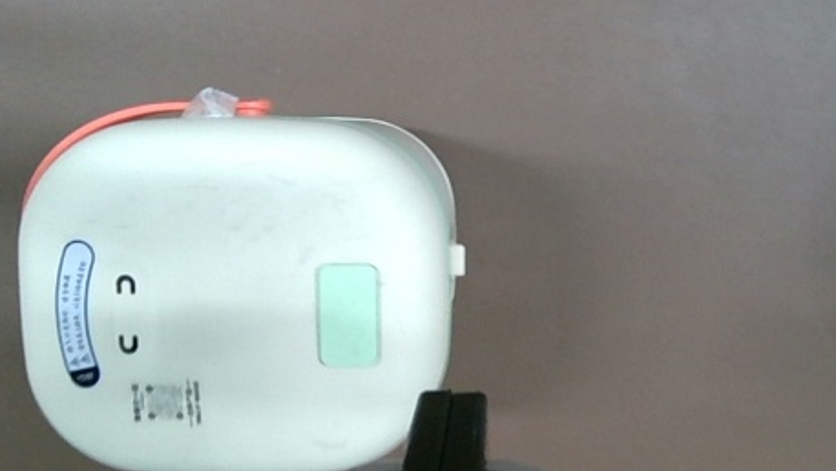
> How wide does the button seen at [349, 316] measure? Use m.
0.026 meters
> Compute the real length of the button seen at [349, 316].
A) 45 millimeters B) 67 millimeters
A
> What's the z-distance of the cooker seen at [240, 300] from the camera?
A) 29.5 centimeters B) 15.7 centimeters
A
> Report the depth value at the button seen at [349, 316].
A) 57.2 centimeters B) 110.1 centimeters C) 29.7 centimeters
C
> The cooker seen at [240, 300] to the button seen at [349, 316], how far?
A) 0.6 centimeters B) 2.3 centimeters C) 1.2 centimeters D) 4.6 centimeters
D
